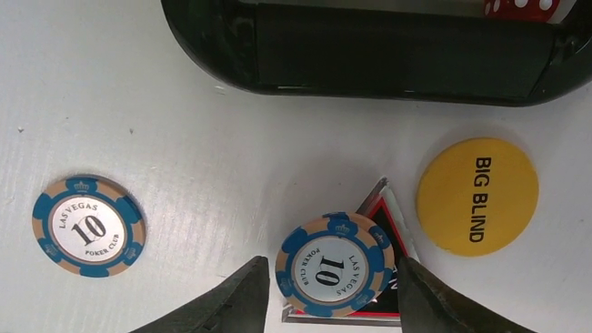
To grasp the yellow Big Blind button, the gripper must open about 4.7 centimeters.
